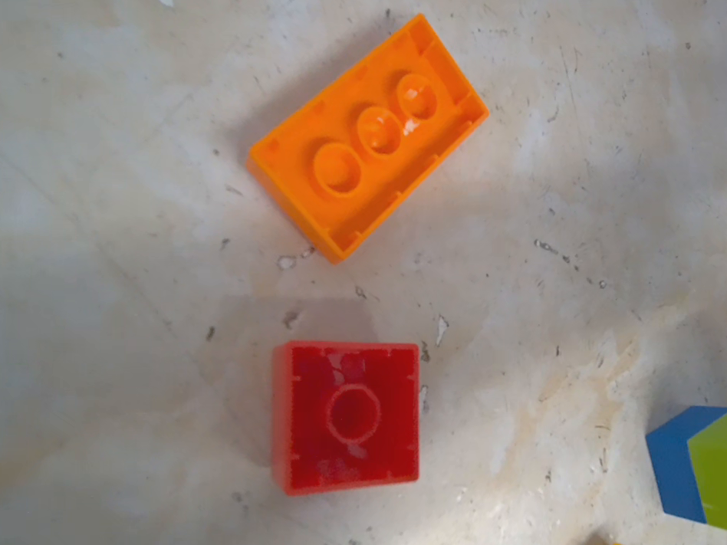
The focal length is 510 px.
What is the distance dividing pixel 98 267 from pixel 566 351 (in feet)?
0.442

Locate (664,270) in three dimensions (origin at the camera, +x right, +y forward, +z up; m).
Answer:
(0.119, 0.187, 0.001)

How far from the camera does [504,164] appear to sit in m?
0.168

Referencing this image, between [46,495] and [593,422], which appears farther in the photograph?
[593,422]

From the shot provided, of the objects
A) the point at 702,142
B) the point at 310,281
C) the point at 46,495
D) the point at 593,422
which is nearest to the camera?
the point at 46,495

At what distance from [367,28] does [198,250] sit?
76 mm

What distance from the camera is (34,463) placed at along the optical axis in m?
0.118

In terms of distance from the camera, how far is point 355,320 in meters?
0.144

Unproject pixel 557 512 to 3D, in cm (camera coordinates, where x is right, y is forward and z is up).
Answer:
(6.4, 15.6, -7.5)

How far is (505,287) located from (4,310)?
4.91 inches

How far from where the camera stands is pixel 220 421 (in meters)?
0.130

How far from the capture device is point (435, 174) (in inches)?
6.23

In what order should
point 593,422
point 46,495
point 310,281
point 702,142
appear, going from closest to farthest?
point 46,495
point 310,281
point 593,422
point 702,142

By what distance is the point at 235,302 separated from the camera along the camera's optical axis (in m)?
0.135

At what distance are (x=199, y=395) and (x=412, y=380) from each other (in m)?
0.051

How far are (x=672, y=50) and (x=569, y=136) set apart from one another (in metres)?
0.072

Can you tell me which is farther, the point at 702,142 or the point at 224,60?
the point at 702,142

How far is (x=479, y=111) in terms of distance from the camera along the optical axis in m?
0.151

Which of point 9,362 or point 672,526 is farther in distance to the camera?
point 672,526

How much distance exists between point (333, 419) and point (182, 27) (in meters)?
0.095

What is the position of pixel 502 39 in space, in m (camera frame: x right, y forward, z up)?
(0.047, 0.174, 0.072)

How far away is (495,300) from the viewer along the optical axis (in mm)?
160

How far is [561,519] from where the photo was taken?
0.157 metres
